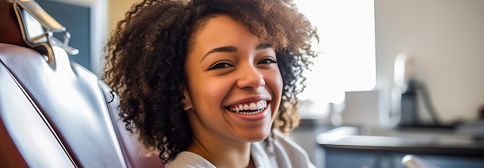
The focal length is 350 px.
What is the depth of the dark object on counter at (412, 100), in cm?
238.7
